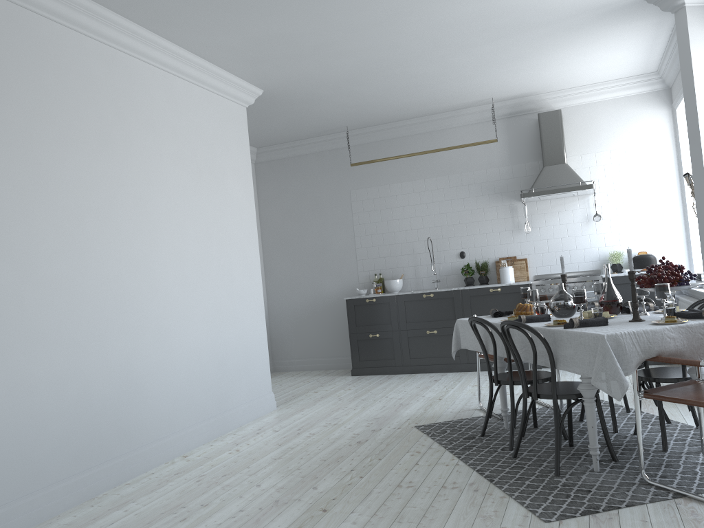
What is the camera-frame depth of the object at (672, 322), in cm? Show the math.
Opposite edges: (651, 322), (689, 320)
Real span parallel to the image plane ≈ 20.6 cm
Span in pixels = √((689 - 651)² + (322 - 320)²) = 38 px
Focal length ≈ 610 px
Depth = focal length · real span / span in pixels = 610 · 20.6 / 38 = 330.7 cm
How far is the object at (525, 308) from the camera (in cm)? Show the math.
Opposite edges: (513, 310), (534, 309)
Real span parallel to the image plane ≈ 16.4 cm
Span in pixels = √((534 - 513)² + (310 - 309)²) = 21 px
Depth = focal length · real span / span in pixels = 610 · 16.4 / 21 = 476.4 cm
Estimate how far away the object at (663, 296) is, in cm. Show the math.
Opposite edges: (661, 283), (664, 320)
Real span parallel to the image plane ≈ 21.4 cm
Span in pixels = √((664 - 661)² + (320 - 283)²) = 37 px
Depth = focal length · real span / span in pixels = 610 · 21.4 / 37 = 352.8 cm
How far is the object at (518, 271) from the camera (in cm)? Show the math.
Opposite edges: (495, 271), (528, 271)
Real span parallel to the image plane ≈ 42.4 cm
Span in pixels = 528 - 495 = 33 px
Depth = focal length · real span / span in pixels = 610 · 42.4 / 33 = 783.8 cm
